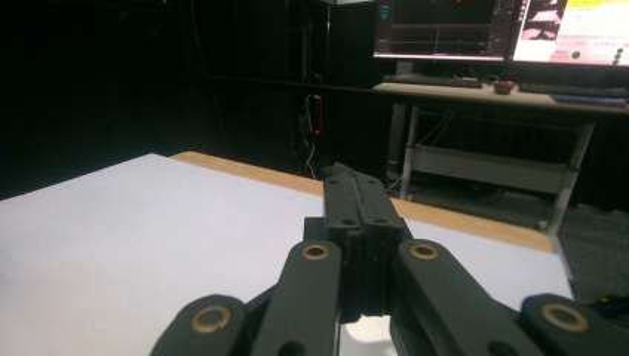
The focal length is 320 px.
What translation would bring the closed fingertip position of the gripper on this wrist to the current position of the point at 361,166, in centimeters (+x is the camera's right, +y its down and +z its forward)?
(35.0, -8.8, 235.5)

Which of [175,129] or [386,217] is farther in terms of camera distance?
[175,129]

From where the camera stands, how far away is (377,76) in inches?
84.67

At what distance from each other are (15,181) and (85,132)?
267 mm

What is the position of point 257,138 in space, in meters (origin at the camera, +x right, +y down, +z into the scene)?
(-0.325, -0.223, 1.851)

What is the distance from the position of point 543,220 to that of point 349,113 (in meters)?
1.41

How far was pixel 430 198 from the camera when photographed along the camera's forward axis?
2186 mm

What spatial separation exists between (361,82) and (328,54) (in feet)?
1.04

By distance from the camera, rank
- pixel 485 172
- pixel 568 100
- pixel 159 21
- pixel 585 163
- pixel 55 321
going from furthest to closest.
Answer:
pixel 585 163 > pixel 485 172 > pixel 159 21 > pixel 568 100 > pixel 55 321

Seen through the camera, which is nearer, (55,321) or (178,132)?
(55,321)

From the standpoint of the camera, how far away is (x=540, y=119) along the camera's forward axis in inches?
74.72

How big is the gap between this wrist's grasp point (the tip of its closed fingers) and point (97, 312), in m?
0.34

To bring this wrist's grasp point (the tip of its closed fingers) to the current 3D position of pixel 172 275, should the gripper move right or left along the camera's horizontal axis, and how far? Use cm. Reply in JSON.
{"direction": "left", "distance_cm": 17.5}

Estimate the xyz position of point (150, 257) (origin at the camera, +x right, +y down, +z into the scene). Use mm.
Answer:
(-207, 101, 406)

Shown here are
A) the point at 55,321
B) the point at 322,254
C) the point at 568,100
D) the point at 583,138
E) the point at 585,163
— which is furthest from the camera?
the point at 585,163

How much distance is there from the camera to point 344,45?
86.90 inches

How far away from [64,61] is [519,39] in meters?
1.87

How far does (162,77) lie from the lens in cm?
141.3

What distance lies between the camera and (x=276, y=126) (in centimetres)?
179.6

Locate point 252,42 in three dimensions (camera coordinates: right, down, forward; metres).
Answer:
(-0.331, -0.731, 1.737)

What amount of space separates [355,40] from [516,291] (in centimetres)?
207.5

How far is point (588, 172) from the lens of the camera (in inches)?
78.97

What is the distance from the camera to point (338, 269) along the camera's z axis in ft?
0.21

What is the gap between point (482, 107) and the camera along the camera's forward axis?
44.43 inches

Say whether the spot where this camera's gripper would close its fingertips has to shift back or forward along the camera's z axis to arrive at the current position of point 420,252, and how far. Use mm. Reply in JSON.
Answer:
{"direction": "back", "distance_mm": 41}

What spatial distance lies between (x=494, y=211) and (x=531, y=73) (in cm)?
85.3

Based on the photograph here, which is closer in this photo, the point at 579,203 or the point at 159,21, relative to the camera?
the point at 159,21
